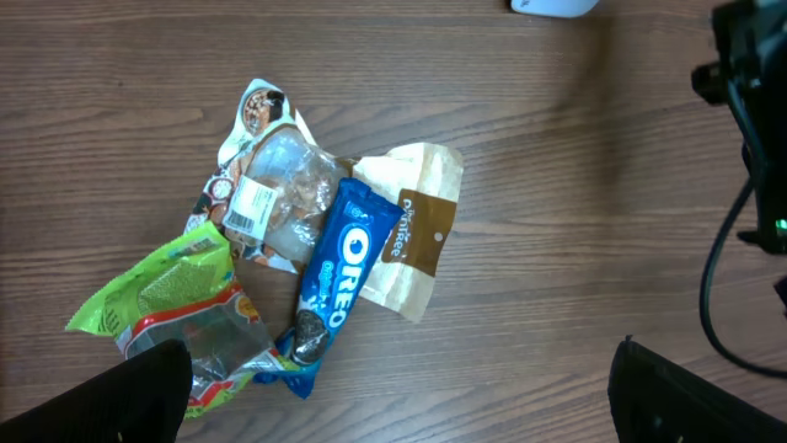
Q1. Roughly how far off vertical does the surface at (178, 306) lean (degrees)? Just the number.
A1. 42

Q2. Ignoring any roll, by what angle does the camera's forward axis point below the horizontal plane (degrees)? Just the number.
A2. 81

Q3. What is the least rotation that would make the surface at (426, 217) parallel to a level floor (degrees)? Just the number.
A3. 16

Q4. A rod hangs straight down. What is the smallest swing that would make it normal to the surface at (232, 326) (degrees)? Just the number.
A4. 57

